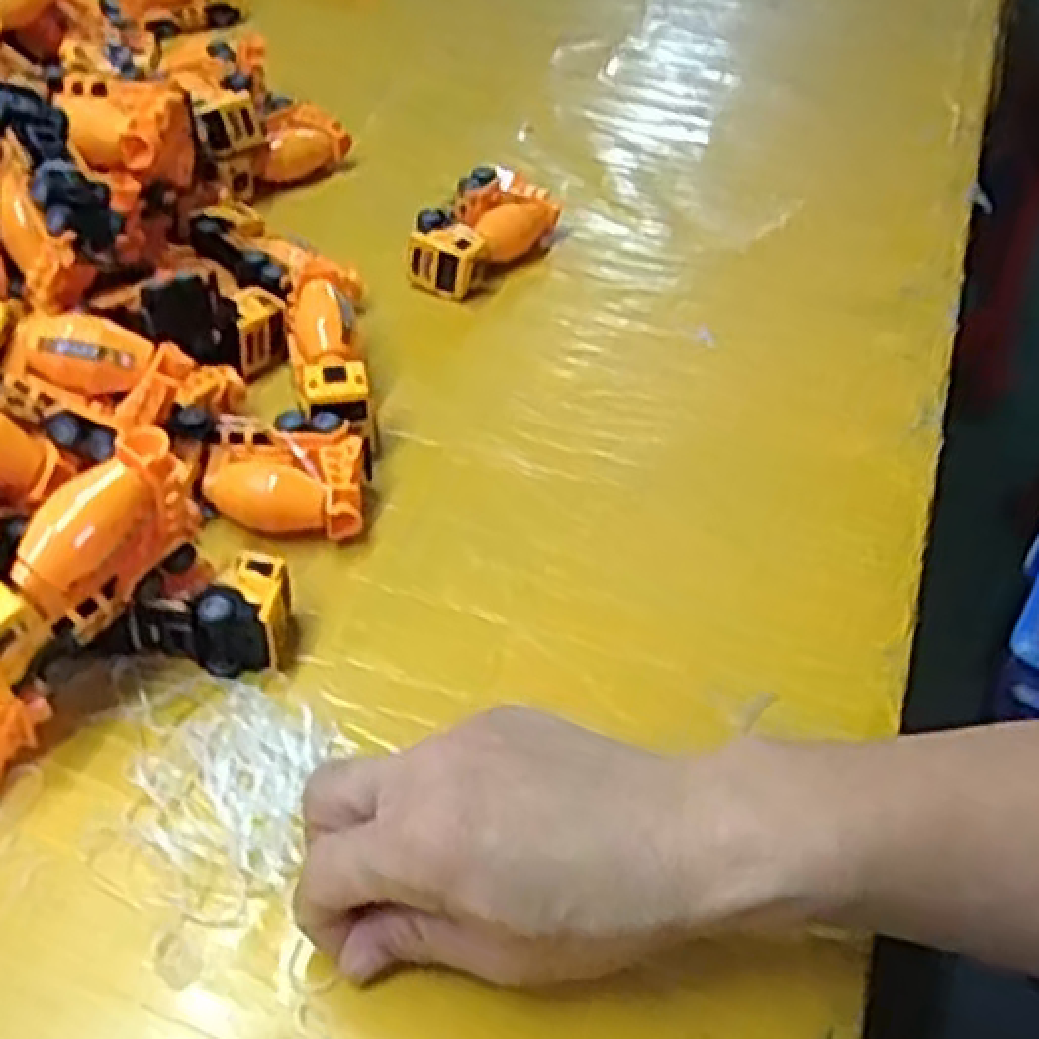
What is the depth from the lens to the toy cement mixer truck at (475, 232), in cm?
72.4
